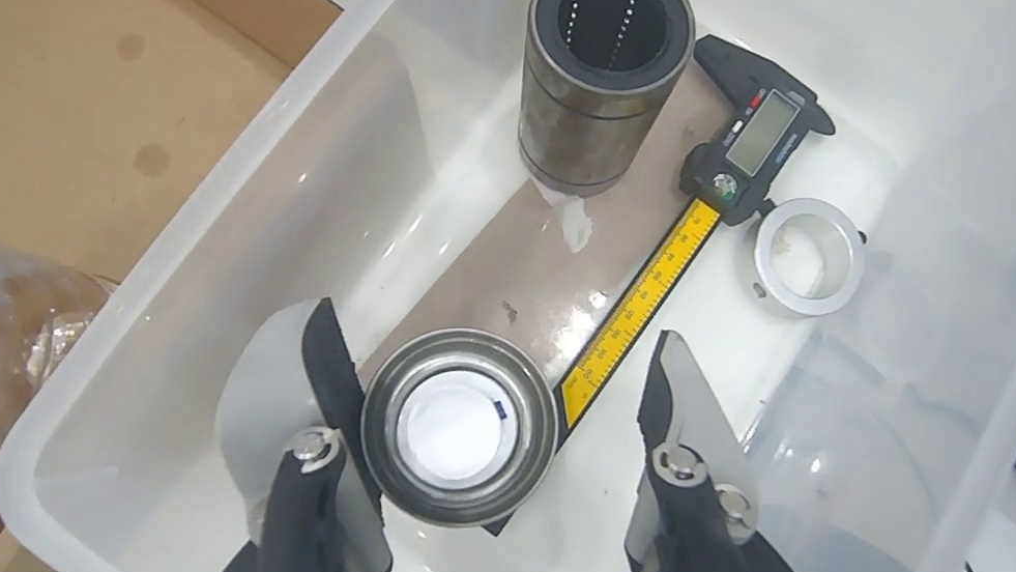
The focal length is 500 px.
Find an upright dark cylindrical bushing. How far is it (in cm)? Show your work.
Pixel: (602, 78)
Edges: (527, 33), (659, 108)
Size in the image = √((659 - 527)² + (108 - 33)²) = 152 px
Physical size ≈ 4.6 cm
Distance from the camera = focal length · physical size / size in the image = 500 · 4.6 / 152 = 15.1 cm
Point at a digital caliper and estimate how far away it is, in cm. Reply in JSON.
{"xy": [752, 141], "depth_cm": 20.4}
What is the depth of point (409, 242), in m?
0.209
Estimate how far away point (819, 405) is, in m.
0.193
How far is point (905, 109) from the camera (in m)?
0.213
